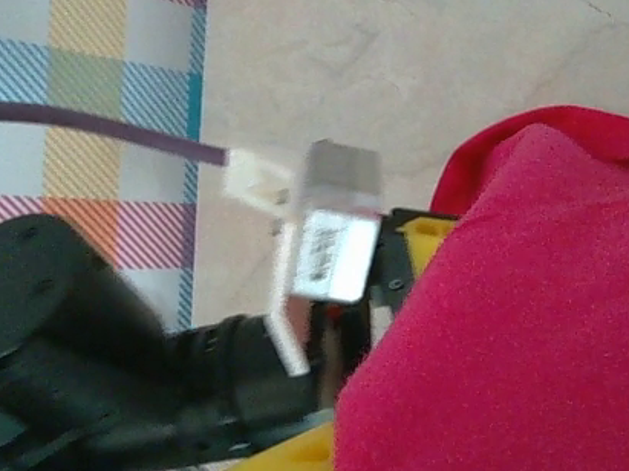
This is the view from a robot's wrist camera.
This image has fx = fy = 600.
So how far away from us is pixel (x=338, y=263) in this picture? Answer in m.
0.19 metres.
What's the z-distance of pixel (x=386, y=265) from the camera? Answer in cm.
27 centimetres.
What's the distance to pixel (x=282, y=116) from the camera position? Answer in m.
0.59 metres.
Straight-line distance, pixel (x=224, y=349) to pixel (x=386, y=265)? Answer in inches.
3 inches.
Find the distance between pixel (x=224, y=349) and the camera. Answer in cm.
23 centimetres.
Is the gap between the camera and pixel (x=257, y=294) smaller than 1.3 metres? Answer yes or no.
Yes.
